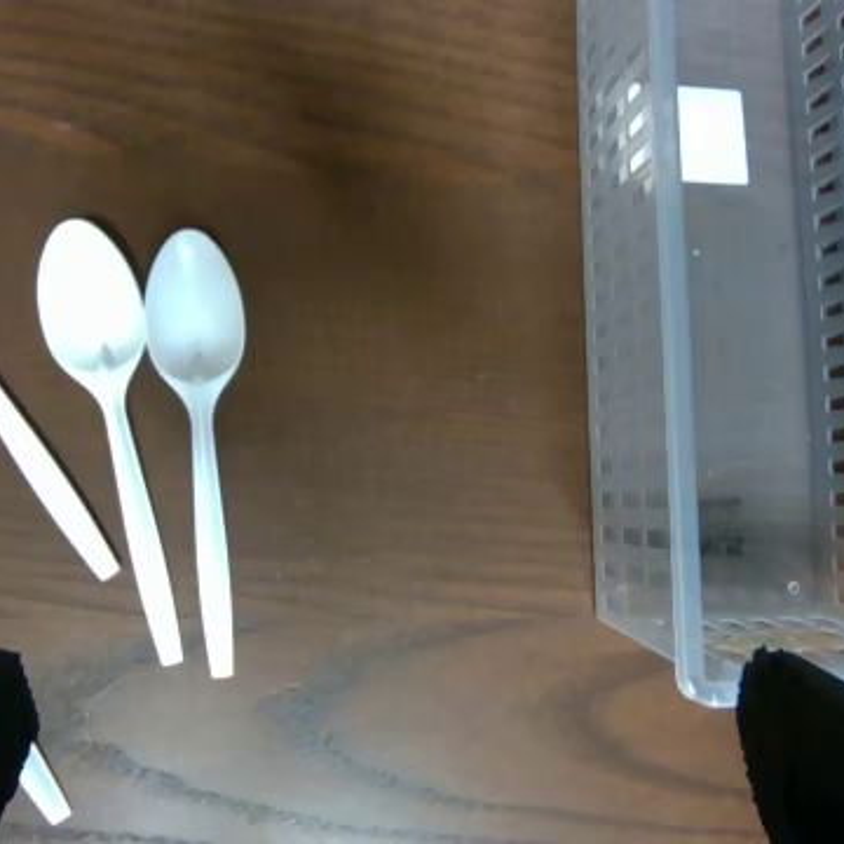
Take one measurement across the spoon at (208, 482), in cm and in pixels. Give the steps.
Physical size ≈ 17.2 cm
Edges: (188, 230), (225, 676)
Apparent size = √((225 − 188)² + (676 − 230)²) = 448 px
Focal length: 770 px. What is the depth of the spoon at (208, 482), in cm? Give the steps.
Depth = focal length × physical size / apparent size = 770 × 17.2 / 448 = 29.6 cm
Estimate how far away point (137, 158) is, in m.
0.303
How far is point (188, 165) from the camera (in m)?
0.307
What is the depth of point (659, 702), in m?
0.315
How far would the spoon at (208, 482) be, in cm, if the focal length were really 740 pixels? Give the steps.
Depth = focal length × physical size / apparent size = 740 × 17.2 / 448 = 28.4 cm
